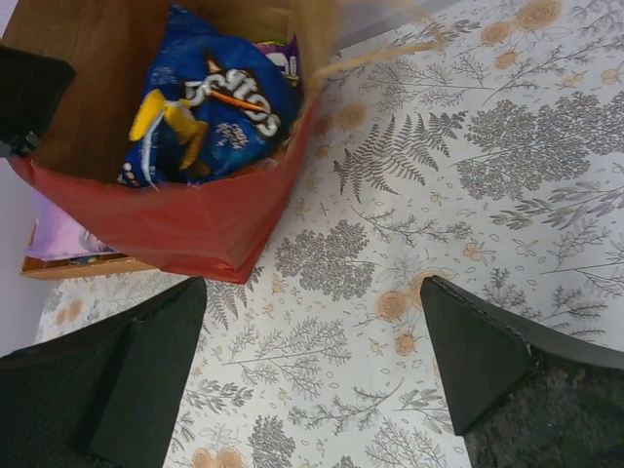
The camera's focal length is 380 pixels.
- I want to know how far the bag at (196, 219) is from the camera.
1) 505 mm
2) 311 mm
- 2
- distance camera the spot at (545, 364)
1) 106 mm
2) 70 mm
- 2
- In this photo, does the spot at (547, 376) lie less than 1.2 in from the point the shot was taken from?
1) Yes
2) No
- 2
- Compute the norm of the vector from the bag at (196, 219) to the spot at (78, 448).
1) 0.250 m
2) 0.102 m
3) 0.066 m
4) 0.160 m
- 1
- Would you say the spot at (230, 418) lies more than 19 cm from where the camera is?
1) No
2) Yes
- 2
